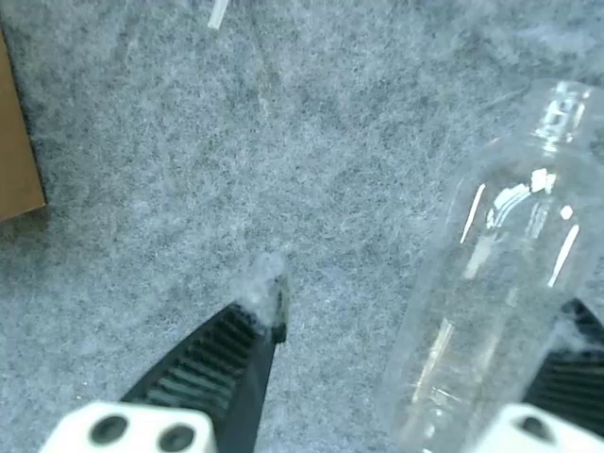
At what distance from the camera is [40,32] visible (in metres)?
0.14

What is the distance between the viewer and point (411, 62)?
13.0 cm

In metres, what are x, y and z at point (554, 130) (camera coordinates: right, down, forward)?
(0.077, -0.029, 0.129)

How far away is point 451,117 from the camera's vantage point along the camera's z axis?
5.21 inches

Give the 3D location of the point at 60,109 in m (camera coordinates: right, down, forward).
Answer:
(-0.084, -0.041, 0.149)

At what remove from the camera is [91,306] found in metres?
0.17

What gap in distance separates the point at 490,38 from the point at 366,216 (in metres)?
0.06

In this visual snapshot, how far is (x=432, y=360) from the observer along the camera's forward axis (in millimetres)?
157

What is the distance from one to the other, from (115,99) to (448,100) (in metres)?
0.11

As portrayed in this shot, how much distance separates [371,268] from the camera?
15.0 cm

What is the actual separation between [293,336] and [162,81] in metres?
0.10

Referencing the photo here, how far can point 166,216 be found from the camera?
6.12 inches

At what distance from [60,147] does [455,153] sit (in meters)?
0.14

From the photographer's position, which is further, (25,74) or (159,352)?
(159,352)

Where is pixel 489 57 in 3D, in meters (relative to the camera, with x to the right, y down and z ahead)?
(0.055, -0.050, 0.126)

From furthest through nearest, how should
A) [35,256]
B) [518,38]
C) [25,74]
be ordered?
[35,256]
[25,74]
[518,38]

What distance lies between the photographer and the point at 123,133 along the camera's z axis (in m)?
0.15

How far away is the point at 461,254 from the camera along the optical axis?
0.473ft

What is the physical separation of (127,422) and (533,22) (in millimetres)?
141

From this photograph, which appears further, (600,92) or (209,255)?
(209,255)

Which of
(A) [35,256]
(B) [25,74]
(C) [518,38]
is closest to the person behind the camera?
(C) [518,38]

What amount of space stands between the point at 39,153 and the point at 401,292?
14.0 cm

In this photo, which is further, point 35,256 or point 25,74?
point 35,256
